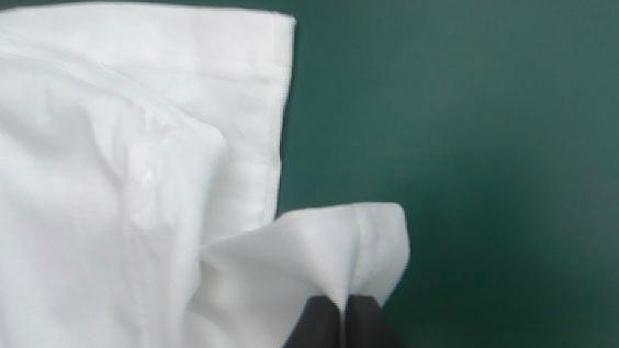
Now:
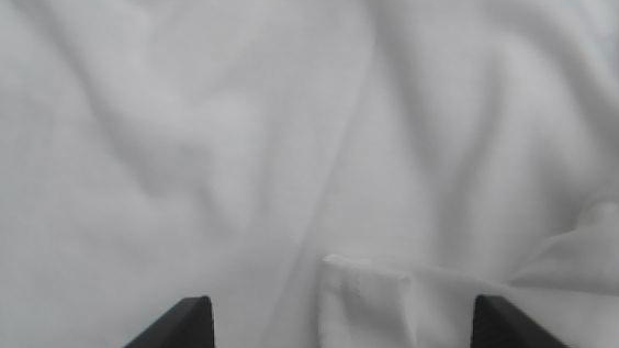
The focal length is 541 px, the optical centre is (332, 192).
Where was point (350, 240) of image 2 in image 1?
out of view
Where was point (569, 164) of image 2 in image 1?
[32, 190]
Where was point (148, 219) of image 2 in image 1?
out of view
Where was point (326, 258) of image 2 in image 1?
out of view
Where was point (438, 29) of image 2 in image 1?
out of view
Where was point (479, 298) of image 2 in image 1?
on the gripper
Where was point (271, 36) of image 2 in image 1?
out of view
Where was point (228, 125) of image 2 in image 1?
out of view
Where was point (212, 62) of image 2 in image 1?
out of view
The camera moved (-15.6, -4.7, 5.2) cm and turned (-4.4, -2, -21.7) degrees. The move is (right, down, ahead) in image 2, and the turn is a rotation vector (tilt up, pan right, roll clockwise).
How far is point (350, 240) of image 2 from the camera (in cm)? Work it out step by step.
Same point in image 1: out of view, so can't triangulate
Depth ≈ 17.7 cm
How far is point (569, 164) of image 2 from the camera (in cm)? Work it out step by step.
Same point in image 1: (32, 190)
Lens distortion: small
Without the rotation = (32, 190) rotated by (4.4, 2, 21.7) degrees = (82, 43)
Shift in x = 82 − 569 = -487 px
Pixels from centre = 82 − 332 = -250 px
Depth = (focal length × move right − pixels from centre × move ahead) ÷ shift = (541 × (-15.6) − (-250) × 5.2) ÷ (-487) = (-8439.6 − (-1300)) ÷ (-487) = -7139.6 ÷ (-487) = 14.7 cm
